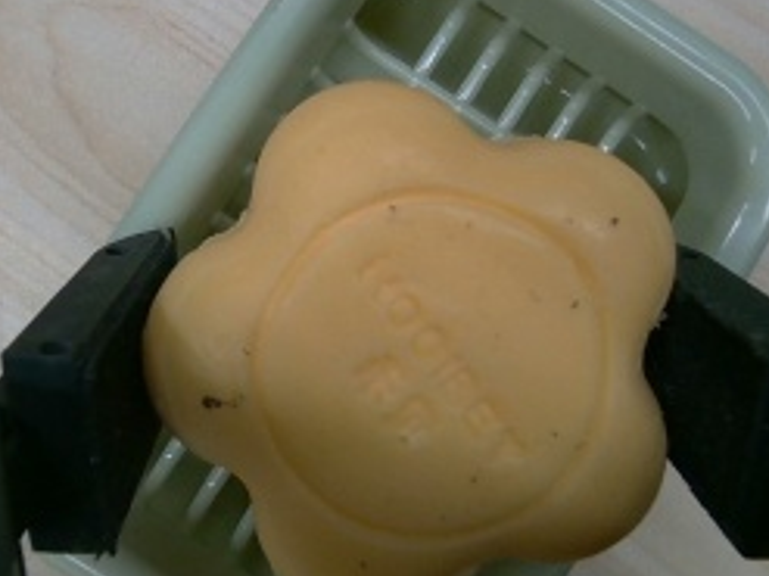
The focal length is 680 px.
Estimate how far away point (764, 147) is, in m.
0.109
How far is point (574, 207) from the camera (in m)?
0.073
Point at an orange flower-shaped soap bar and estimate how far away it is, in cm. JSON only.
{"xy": [393, 334], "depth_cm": 7.0}
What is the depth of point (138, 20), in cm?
13.5
